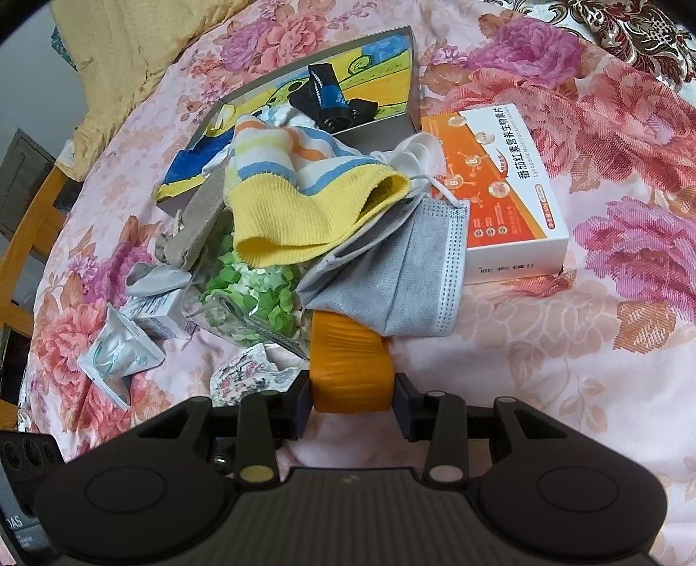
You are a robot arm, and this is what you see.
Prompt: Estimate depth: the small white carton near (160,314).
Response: 25.1 cm from the camera.

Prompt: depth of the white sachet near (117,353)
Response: 22.9 cm, roughly.

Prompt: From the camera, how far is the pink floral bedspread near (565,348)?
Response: About 13.8 cm.

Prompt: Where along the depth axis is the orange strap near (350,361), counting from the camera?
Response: About 13.4 cm from the camera.

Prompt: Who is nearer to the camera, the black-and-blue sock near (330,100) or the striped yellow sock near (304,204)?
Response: It looks like the striped yellow sock is nearer.

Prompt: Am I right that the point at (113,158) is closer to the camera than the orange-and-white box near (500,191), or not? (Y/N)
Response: N.

